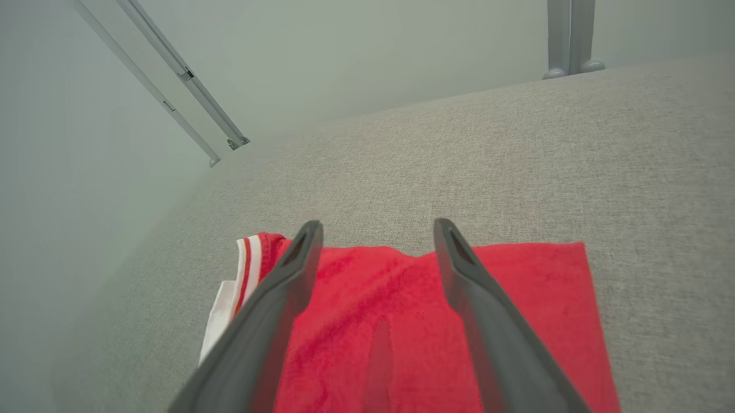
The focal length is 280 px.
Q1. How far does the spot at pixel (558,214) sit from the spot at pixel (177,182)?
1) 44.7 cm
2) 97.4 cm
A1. 2) 97.4 cm

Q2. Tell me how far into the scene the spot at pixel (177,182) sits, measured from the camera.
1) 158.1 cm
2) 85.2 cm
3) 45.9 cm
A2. 2) 85.2 cm

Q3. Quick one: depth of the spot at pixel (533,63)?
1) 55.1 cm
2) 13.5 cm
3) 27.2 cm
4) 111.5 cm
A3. 1) 55.1 cm

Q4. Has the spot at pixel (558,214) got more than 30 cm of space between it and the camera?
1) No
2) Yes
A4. 1) No

